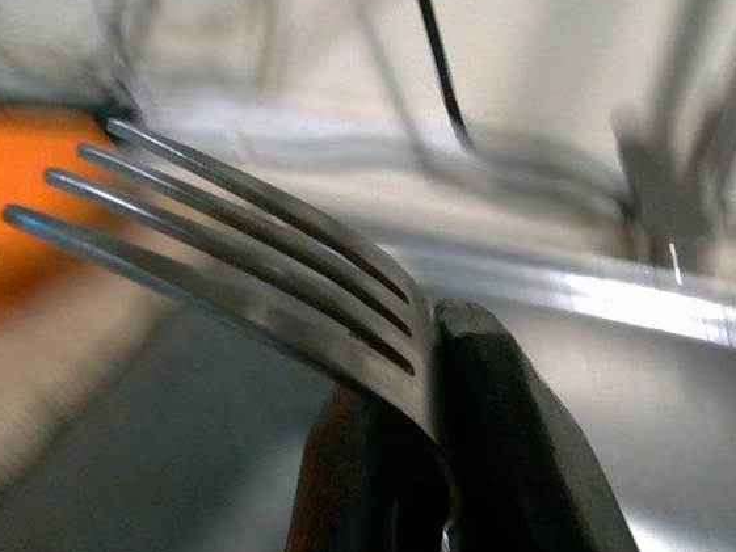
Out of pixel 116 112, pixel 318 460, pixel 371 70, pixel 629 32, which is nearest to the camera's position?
pixel 318 460

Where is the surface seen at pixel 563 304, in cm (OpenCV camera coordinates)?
(10.4, 1.5, 27.9)

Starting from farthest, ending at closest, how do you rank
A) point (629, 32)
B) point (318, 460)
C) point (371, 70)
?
point (371, 70)
point (629, 32)
point (318, 460)

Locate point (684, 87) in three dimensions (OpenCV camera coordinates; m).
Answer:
(0.171, -0.102, 0.278)

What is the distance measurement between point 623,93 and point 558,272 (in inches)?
4.20

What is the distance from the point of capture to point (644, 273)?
29.1 cm

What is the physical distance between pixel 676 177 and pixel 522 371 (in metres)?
0.239

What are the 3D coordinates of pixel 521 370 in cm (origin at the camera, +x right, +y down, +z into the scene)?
(2.0, 1.3, 7.0)

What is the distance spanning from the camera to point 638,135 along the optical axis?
300 millimetres

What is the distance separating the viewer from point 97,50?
404mm

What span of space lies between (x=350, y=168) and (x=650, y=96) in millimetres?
192

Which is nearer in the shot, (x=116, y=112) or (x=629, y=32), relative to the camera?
(x=629, y=32)

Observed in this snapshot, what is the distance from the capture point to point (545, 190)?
0.333m

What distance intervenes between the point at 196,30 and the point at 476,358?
1.220 feet

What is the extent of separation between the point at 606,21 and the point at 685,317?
162 mm

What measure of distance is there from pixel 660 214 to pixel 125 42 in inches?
14.99

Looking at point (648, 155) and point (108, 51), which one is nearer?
point (648, 155)

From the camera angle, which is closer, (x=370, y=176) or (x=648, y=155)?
(x=648, y=155)

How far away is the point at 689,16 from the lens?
26.1 centimetres

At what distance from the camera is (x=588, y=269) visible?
0.992 feet

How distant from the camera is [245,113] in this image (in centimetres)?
38.8

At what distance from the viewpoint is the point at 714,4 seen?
0.255m

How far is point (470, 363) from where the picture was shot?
0.071 metres
